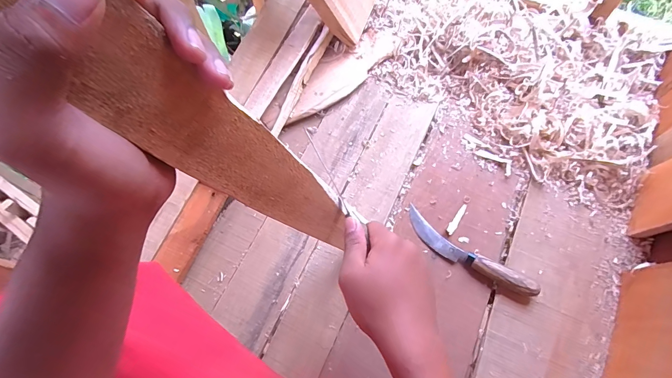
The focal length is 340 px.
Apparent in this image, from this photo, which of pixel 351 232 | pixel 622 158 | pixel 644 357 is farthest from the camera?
pixel 622 158

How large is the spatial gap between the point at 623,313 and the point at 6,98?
633mm

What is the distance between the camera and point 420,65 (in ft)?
2.069

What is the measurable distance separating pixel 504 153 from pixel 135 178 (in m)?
0.552

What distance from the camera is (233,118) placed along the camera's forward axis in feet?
0.651

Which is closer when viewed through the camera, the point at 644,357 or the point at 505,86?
the point at 644,357

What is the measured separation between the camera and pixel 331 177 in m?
0.569

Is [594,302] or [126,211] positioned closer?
[126,211]

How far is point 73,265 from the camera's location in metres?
0.175

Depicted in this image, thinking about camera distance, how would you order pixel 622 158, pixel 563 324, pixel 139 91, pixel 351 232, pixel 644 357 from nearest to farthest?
1. pixel 139 91
2. pixel 351 232
3. pixel 644 357
4. pixel 563 324
5. pixel 622 158

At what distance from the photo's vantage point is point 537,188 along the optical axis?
21.42 inches

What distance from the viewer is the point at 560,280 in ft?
1.612

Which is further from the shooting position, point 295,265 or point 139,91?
point 295,265

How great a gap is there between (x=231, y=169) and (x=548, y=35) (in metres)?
0.654

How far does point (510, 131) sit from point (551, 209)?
142mm

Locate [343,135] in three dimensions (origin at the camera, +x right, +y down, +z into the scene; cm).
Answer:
(1.2, -9.4, 59.9)

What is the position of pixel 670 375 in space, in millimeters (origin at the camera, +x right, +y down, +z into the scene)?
(361, 201, 368)

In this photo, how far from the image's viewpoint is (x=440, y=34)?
62.1cm

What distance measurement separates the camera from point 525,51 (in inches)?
23.27

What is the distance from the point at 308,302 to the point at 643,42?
0.734 m

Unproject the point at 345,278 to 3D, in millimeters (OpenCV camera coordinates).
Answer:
(8, 79, 301)

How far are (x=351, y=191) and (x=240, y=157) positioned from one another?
0.352m

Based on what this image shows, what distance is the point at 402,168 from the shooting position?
566 mm
